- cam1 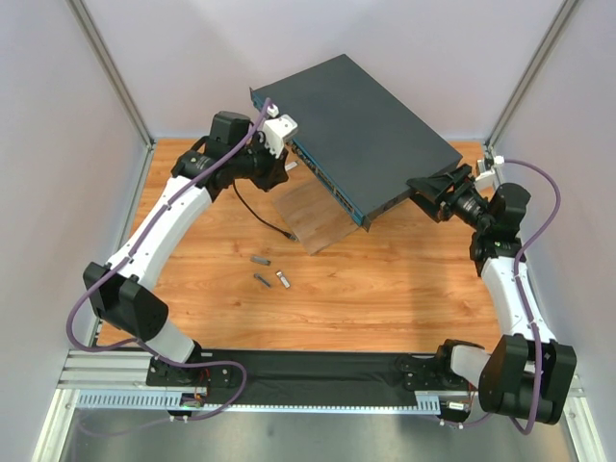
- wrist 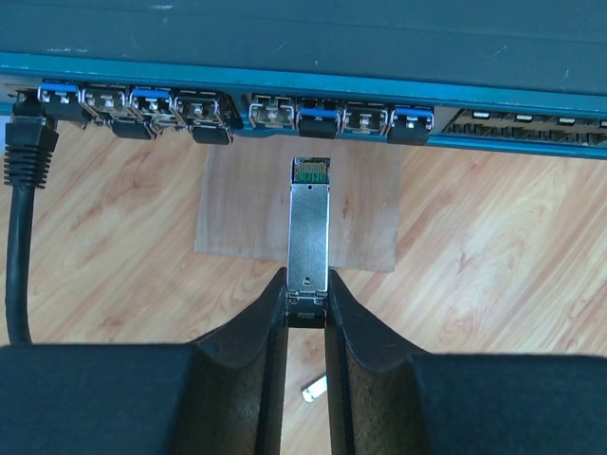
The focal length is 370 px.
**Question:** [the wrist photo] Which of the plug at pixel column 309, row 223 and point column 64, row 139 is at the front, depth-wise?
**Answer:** the plug at pixel column 309, row 223

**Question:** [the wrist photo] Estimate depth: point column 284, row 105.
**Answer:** approx. 11.4 cm

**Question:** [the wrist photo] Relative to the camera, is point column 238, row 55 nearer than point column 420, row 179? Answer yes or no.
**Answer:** yes

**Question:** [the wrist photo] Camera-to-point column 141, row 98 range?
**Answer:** approx. 11.4 cm

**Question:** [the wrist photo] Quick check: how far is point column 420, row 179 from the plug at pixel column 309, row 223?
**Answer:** approx. 32.5 cm

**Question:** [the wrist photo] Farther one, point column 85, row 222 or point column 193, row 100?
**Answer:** point column 85, row 222

